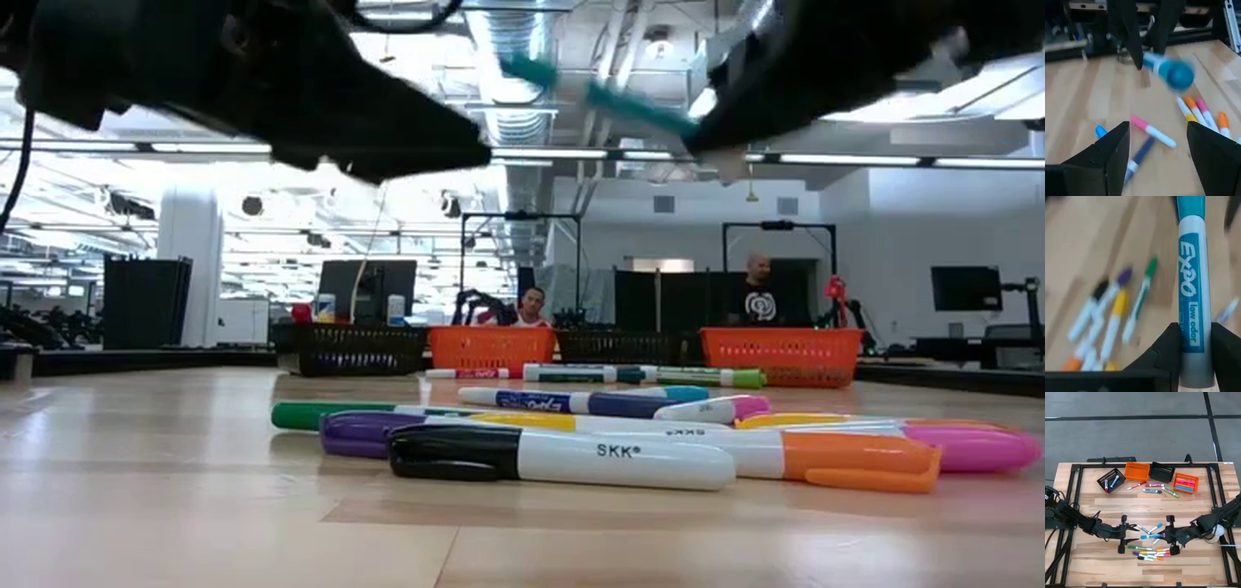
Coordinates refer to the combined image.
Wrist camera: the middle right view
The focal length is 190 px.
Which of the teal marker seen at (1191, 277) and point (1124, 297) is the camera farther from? point (1124, 297)
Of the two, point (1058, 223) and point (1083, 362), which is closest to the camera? point (1083, 362)
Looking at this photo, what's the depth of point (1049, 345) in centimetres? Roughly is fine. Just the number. 23
